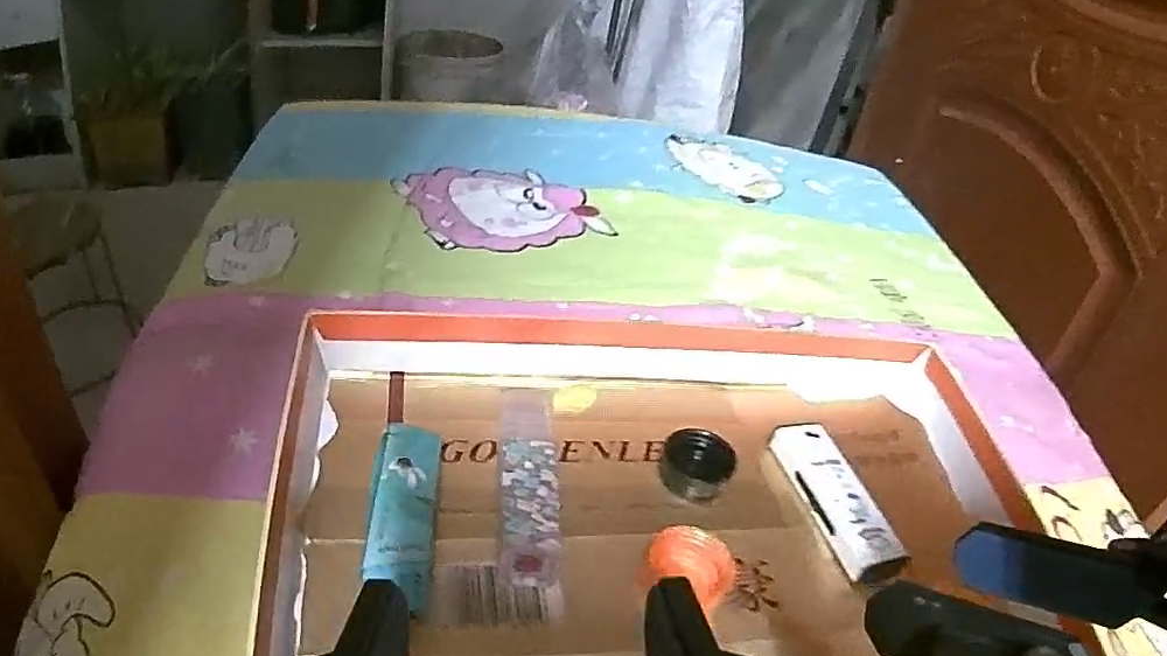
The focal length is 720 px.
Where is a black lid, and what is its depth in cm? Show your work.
Location: (696, 463)
Endpoints: (660, 455), (733, 476)
Size in pixels = √((733 − 660)² + (476 − 455)²) = 76 px
Real size ≈ 3.0 cm
Distance = focal length × real size ÷ size in pixels = 720 × 3.0 ÷ 76 = 28.4 cm
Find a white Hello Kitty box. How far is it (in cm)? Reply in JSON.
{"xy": [839, 520], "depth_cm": 25.5}
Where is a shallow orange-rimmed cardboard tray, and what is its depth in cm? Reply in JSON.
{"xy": [623, 344], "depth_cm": 30.3}
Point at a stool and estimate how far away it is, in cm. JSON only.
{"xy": [63, 251], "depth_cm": 96.9}
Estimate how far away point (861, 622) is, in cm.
23.7
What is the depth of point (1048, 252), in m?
0.648
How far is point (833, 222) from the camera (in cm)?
48.7
